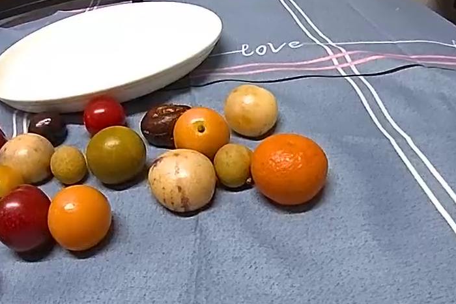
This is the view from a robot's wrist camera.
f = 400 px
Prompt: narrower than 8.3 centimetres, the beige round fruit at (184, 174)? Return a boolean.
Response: True

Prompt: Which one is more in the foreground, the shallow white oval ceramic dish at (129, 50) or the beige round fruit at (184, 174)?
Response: The beige round fruit.

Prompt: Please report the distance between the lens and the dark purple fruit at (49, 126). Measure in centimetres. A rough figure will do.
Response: Approximately 30 centimetres.

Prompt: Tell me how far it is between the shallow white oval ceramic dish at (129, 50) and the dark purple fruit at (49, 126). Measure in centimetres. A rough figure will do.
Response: Approximately 17 centimetres.

